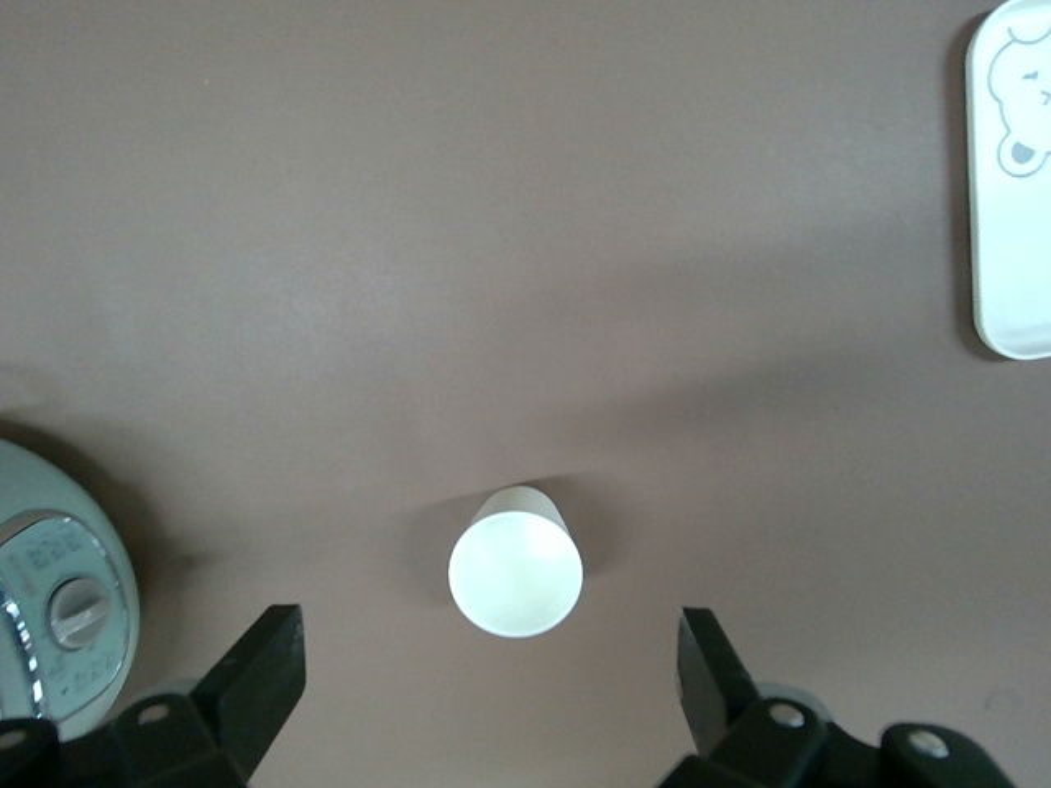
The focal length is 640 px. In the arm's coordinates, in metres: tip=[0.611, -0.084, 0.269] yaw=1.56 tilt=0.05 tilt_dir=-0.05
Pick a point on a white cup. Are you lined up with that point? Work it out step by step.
White cup: at (516, 570)
Spot straight below the gripper: (516, 436)
Offset right in the image ≈ 0.001 m
Offset up in the image ≈ -0.063 m
Image right, in the arm's axes = (cos(yaw), sin(yaw)) = (cos(1.56), sin(1.56)) = (0.011, 1.000)
Image up, in the arm's axes = (-sin(yaw), cos(yaw)) = (-1.000, 0.011)
Move = offset right · image right + offset up · image up = 0.001 · (0.011, 1.000) + (-0.063) · (-1.000, 0.011) = (0.063, 0.000) m
New position = tip + move = (0.611, -0.084) + (0.063, 0.000) = (0.674, -0.084) m
Length of the move = √(0.063² + 0.000²) = 0.063 m
Lined up (within 0.02 m)? 0.063 ≥ 0.02, so no
